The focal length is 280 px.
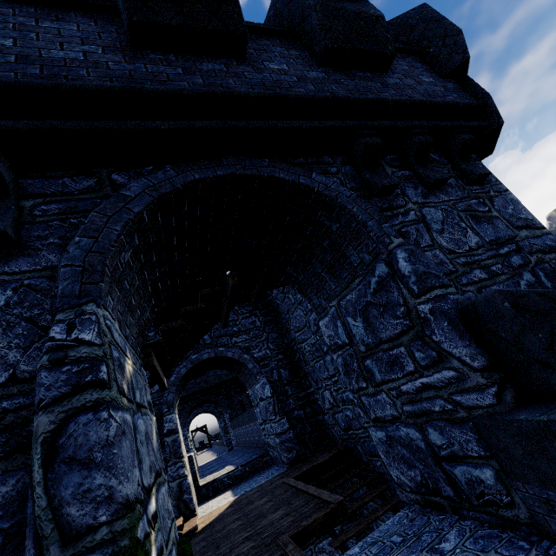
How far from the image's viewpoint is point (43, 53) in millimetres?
2693

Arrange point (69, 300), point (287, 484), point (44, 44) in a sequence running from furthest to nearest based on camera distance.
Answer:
point (287, 484) > point (44, 44) > point (69, 300)

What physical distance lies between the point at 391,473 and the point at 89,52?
634cm

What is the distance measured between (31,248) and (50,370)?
1.13 metres

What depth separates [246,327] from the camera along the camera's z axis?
35.3 ft

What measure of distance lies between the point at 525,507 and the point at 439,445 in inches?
30.5

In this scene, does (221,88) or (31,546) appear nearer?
(31,546)

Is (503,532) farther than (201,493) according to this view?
No

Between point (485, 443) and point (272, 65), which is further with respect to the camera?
point (272, 65)

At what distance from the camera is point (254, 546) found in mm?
4480

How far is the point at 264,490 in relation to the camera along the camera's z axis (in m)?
7.47

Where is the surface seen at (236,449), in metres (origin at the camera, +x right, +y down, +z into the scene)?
(-2.69, 11.19, 18.12)

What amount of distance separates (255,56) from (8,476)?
15.7 feet

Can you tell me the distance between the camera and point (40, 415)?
1556 millimetres

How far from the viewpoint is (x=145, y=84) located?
112 inches

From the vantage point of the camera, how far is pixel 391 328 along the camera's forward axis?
10.9 feet

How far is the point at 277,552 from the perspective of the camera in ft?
13.1

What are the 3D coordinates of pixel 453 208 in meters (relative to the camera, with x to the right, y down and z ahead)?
(2.51, -0.99, 3.96)

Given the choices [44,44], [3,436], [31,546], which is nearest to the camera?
[31,546]

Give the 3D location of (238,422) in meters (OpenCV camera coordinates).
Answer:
(-2.27, 8.30, 15.95)

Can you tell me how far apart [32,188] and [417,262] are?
12.3 feet

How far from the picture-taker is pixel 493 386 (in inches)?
96.0

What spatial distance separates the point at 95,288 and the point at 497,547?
4007 mm
